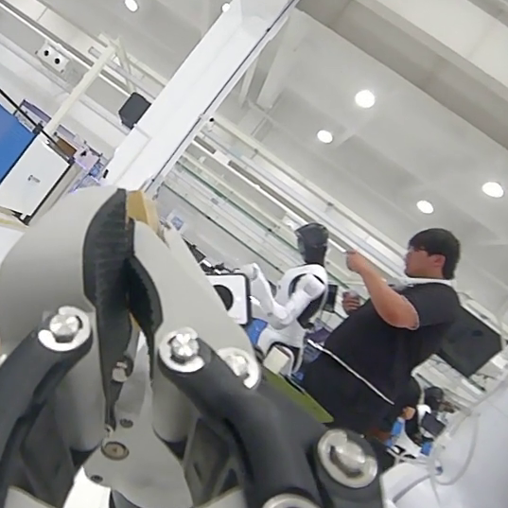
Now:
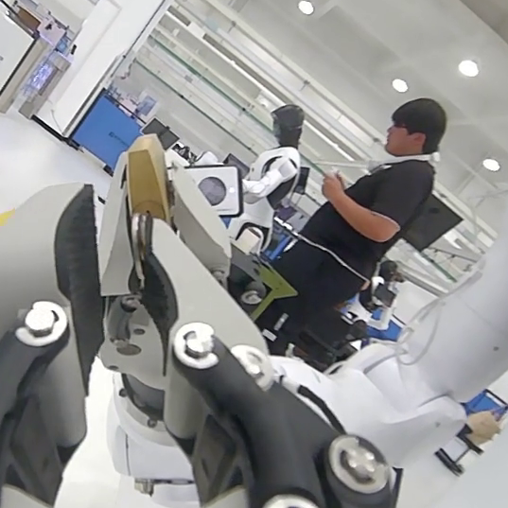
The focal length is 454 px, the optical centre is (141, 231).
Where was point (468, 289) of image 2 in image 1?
[502, 394]
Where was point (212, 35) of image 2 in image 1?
[236, 162]
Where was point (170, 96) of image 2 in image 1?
[197, 217]
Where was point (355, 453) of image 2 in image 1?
on the gripper
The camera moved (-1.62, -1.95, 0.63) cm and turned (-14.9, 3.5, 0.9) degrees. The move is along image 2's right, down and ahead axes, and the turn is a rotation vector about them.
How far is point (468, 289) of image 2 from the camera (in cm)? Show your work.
Same point in image 1: (502, 394)
Lens distortion: too large to triangulate
Estimated depth ≈ 49.1 cm
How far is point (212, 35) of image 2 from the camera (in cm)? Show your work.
Same point in image 1: (236, 162)
Lens distortion: small
Without the rotation = (236, 162) rotated by (14.9, -3.5, -0.9) degrees = (211, 33)
Disparity in y = 33 − 35 = -2 px, too small to triangulate
Estimated depth ≈ 747.9 cm
